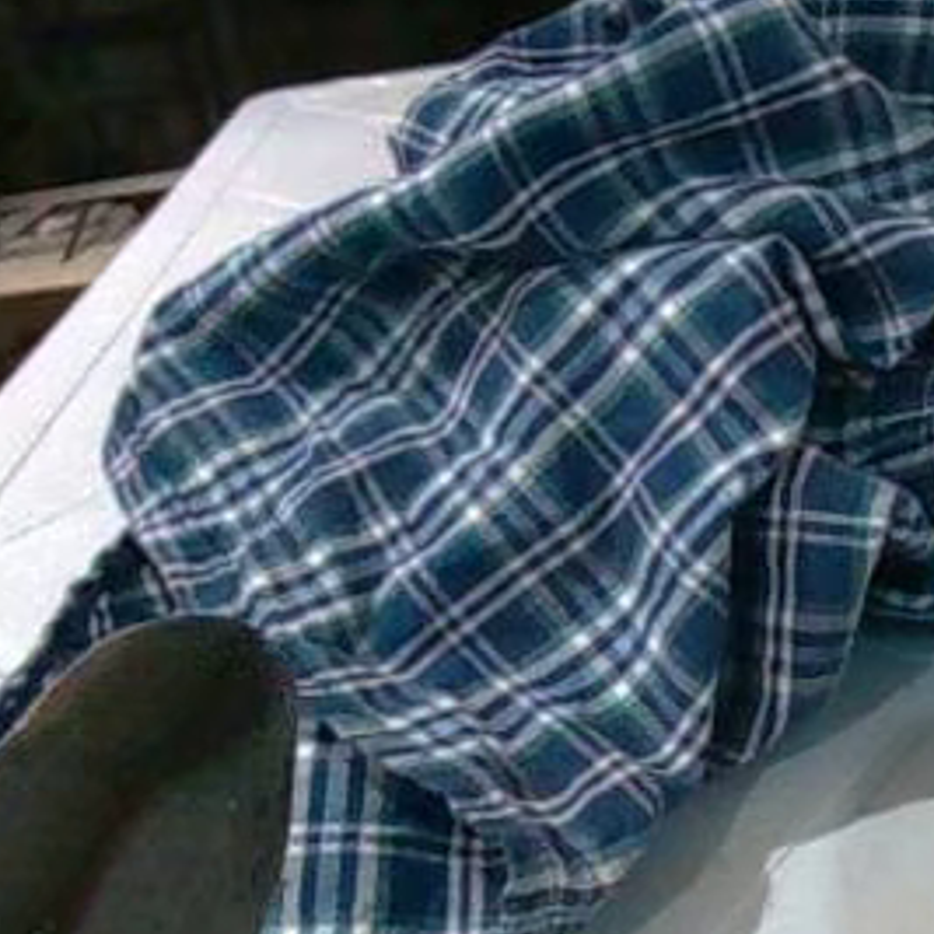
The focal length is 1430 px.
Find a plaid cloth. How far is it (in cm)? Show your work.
Position in the image: (561, 439)
Endpoints: (375, 189), (755, 755)
Apparent span = sqrt((755 - 375)^2 + (755 - 189)^2) = 682 px
True span: about 11.6 cm
Depth = focal length * true span / apparent span = 1430 * 11.6 / 682 = 24.3 cm
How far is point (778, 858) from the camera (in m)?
0.230
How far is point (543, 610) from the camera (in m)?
0.236
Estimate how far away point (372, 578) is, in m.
0.244
